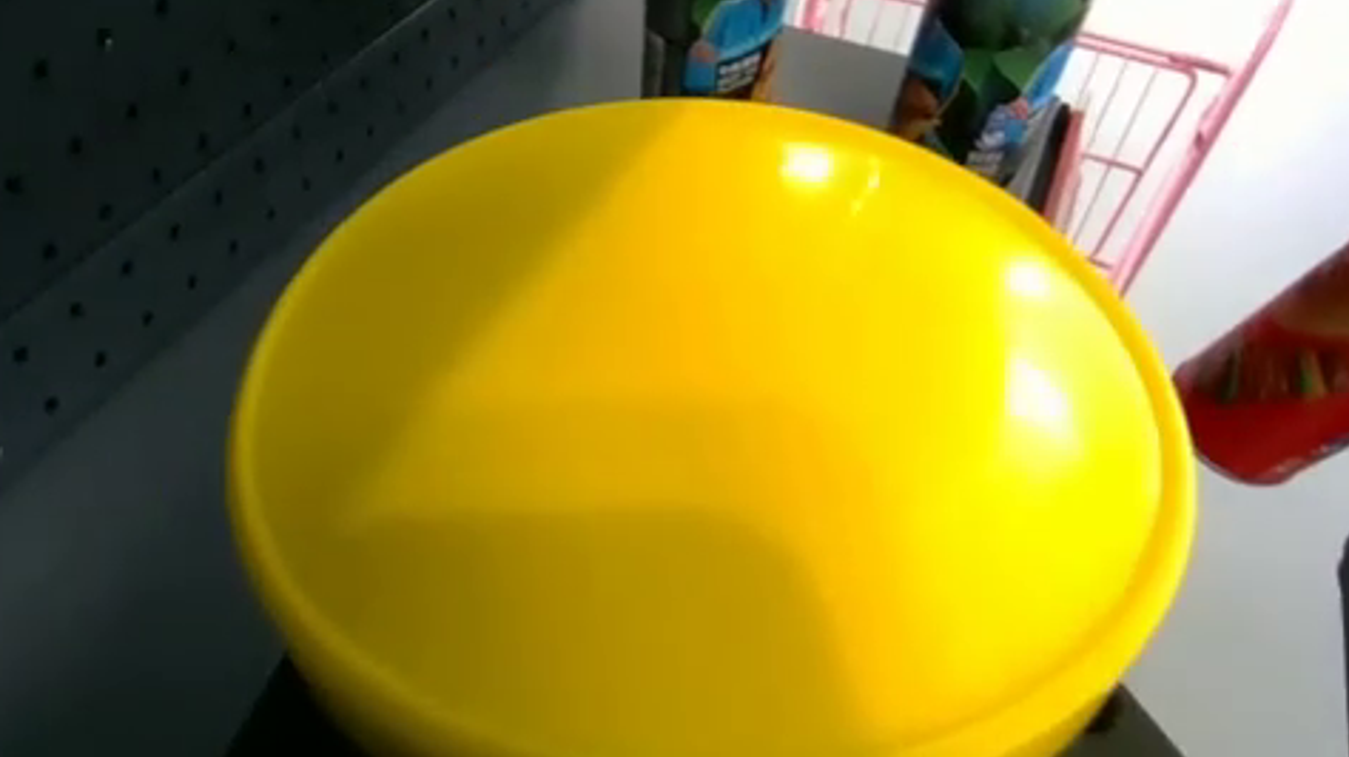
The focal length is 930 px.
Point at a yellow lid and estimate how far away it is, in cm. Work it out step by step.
Pixel: (712, 488)
Edges: (250, 369), (1169, 599)
Size in the image = √((1169 − 250)² + (599 − 369)²) = 947 px
Physical size ≈ 6.7 cm
Distance from the camera = focal length × physical size ÷ size in the image = 930 × 6.7 ÷ 947 = 6.6 cm
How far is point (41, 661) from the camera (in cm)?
28.8
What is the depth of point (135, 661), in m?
0.287
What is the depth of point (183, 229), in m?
0.375
